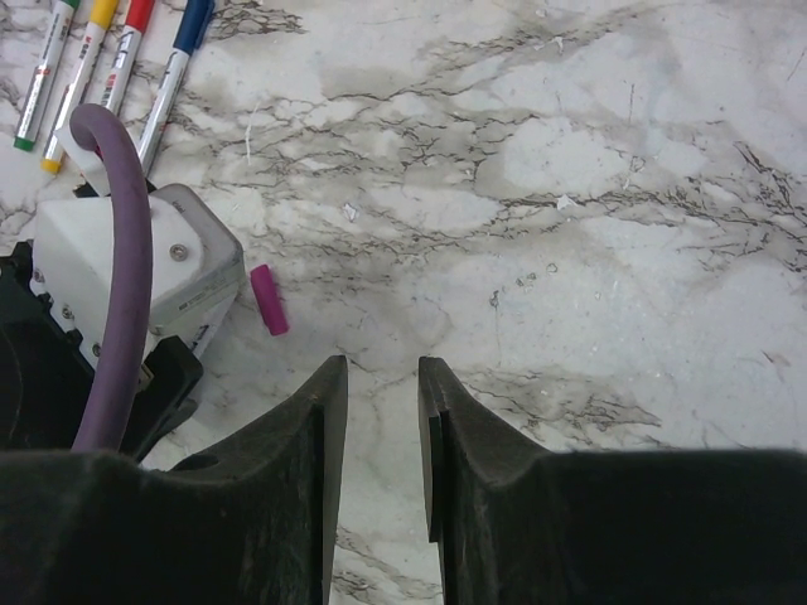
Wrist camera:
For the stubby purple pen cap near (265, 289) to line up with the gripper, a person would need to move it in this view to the right.
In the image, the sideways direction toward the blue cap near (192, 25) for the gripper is left.
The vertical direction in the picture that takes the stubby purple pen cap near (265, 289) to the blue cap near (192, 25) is up.
